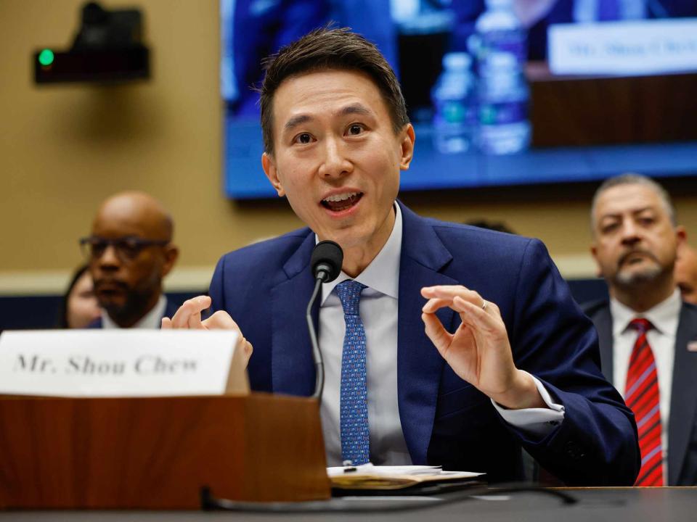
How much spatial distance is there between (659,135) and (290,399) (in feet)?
18.2

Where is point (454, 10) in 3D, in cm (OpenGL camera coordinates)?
(44, 105, -761)

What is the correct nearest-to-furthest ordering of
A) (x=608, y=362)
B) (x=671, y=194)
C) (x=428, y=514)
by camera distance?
(x=428, y=514) → (x=608, y=362) → (x=671, y=194)

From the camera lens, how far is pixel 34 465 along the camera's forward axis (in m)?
1.98

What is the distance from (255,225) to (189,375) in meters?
6.15

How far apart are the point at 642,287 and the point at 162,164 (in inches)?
116

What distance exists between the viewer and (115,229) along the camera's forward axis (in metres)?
7.05

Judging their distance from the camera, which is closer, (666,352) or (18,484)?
(18,484)

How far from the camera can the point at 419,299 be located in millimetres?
3451

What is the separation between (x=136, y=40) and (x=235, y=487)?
6.54 meters

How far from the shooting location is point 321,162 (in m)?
3.37

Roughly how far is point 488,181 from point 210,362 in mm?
5711

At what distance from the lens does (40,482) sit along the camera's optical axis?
77.9 inches

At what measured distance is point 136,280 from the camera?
698cm

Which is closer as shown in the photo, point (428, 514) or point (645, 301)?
point (428, 514)

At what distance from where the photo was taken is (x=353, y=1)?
786 centimetres

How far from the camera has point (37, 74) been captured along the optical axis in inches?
315

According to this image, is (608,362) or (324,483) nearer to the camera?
(324,483)

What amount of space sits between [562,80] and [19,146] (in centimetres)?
265

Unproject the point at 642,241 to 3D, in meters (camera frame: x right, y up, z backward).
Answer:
(1.01, 0.07, -6.23)

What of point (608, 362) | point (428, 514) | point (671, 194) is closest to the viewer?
point (428, 514)

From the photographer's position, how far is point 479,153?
758cm

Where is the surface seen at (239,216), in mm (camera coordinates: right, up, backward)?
(-487, 199, -8125)
